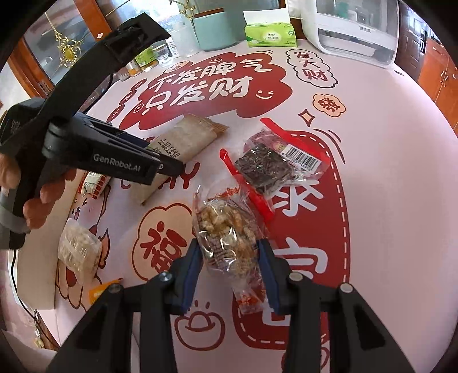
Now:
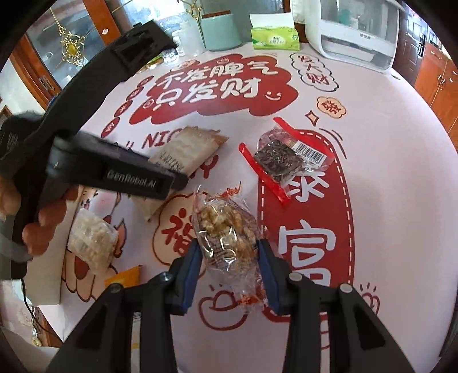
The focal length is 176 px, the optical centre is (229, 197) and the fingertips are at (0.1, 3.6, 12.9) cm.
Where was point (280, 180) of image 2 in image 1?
[264, 191]
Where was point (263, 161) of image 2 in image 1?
[244, 170]
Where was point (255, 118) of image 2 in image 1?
[243, 119]
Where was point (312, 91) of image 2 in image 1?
[308, 88]
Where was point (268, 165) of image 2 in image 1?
[250, 175]
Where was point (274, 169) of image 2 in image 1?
[257, 179]
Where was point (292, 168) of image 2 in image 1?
[278, 177]
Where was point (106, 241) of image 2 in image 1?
[90, 252]
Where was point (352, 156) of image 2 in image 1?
[351, 160]
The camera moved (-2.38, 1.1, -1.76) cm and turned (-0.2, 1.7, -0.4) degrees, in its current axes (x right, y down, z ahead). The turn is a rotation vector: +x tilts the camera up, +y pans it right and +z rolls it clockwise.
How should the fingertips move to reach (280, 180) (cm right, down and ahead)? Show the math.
Match in image 1: (264, 191)
Lens distortion: too large to triangulate
Depth by eye ≈ 15.9 cm
Right of the camera ≈ 4.8 cm
Down from the camera ≈ -1.6 cm
From the fingertips = (right, down, depth) − fingertips = (4.8, -1.6, 15.9) − (0.1, 3.6, 12.9) = (4.7, -5.2, 3.0) cm
Between the fingers? no
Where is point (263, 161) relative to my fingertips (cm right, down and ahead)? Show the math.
Match in image 1: (244, 170)
Lens distortion: small
Corrected for the turn = (244, 170) rotated by (0.2, -1.7, 0.4) degrees = (239, 170)
Parallax in x = 239 − 263 = -24 px
Pixels from centre = 239 − 229 = 10 px
Depth = (focal length × move right − pixels from centre × move ahead) ÷ parallax = (176 × (-2.38) − 10 × (-1.76)) ÷ (-24) = (-418.88 − (-17.6)) ÷ (-24) = -401.28 ÷ (-24) = 16.7 cm
Right of the camera = (x − centre x) × depth ÷ focal length = (263 − 229) × 16.7 ÷ 176 = 3.2 cm
Down from the camera = (y − centre y) × depth ÷ focal length = (161 − 197) × 16.7 ÷ 176 = -3.4 cm
From the fingertips = (right, down, depth) − fingertips = (3.2, -3.4, 16.7) − (0.1, 3.6, 12.9) = (3.1, -7.0, 3.8) cm
Between the fingers? no
